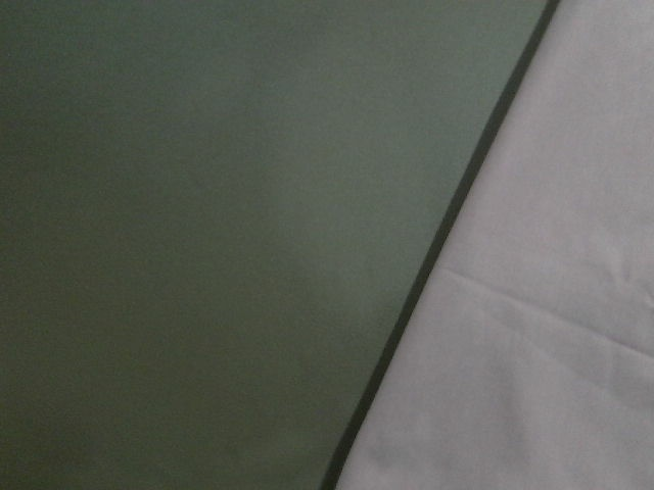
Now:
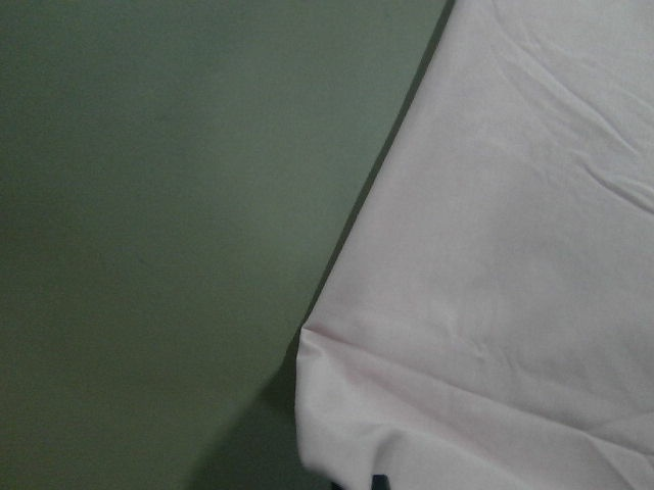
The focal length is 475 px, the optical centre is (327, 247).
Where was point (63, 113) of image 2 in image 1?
out of view
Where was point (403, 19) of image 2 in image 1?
out of view
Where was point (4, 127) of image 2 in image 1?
out of view
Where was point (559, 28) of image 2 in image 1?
out of view
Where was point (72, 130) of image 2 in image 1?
out of view
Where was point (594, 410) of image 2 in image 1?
out of view
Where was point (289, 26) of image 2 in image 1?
out of view
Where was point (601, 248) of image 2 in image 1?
out of view
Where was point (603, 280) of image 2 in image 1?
out of view
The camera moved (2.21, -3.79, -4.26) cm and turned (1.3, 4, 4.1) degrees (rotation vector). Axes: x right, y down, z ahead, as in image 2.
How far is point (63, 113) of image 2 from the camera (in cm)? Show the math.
Match in image 1: out of view, so can't triangulate
Estimated depth: about 21.2 cm
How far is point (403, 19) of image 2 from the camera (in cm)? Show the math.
Match in image 1: out of view, so can't triangulate
Estimated depth: about 23.7 cm
